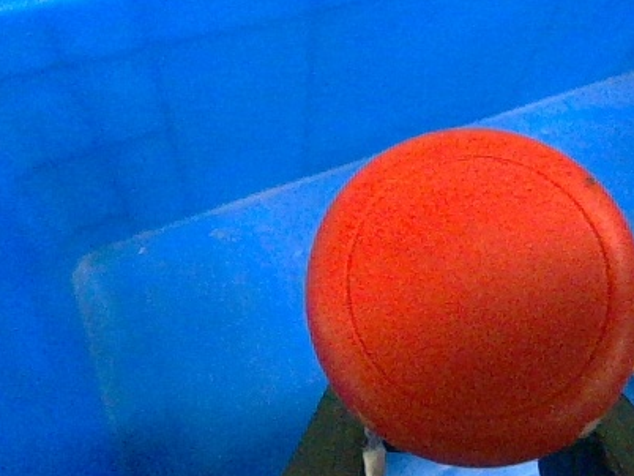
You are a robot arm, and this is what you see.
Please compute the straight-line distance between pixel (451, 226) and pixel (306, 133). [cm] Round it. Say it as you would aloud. Twenty-six centimetres
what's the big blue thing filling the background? looks like a plastic bin
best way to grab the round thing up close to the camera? by its sides, jaws around the rim
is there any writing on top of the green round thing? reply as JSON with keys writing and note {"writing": false, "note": "the round thing is red, not green, and its top is plain"}
